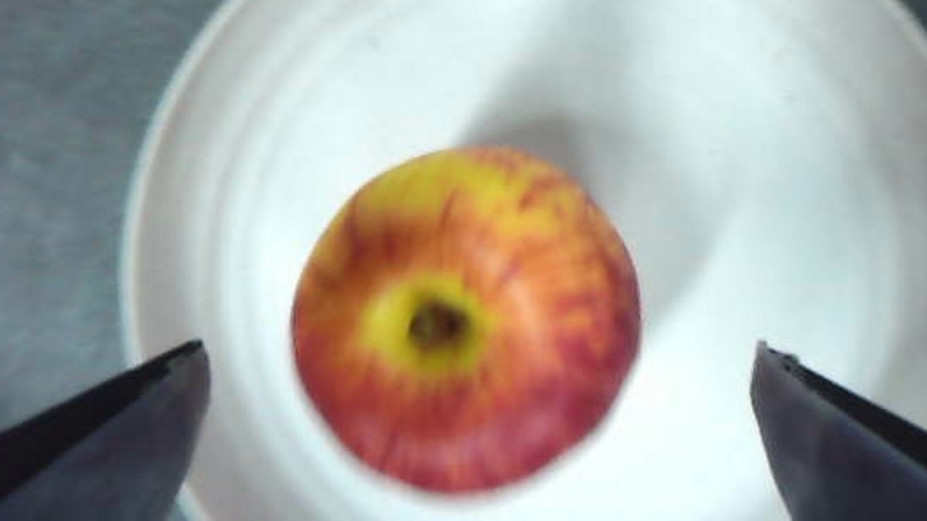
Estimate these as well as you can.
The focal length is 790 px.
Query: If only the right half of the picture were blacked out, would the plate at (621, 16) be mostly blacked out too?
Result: yes
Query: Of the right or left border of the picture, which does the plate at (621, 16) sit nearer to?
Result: right
